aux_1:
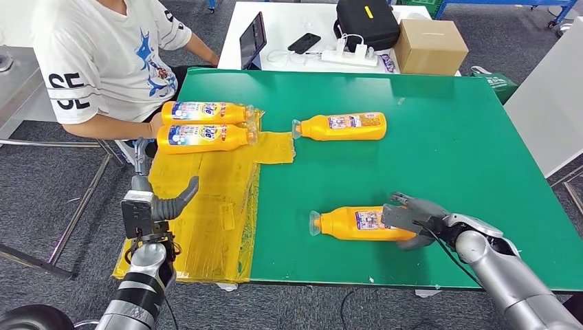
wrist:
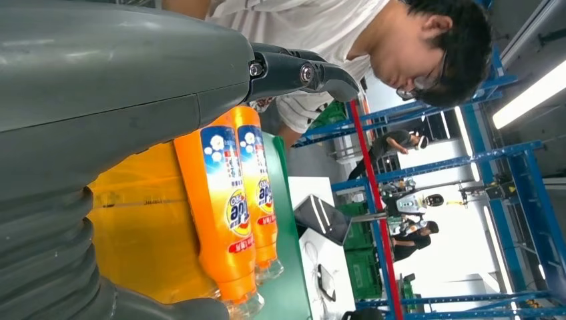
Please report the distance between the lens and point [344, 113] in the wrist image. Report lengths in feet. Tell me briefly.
It's about 9.0 feet away.
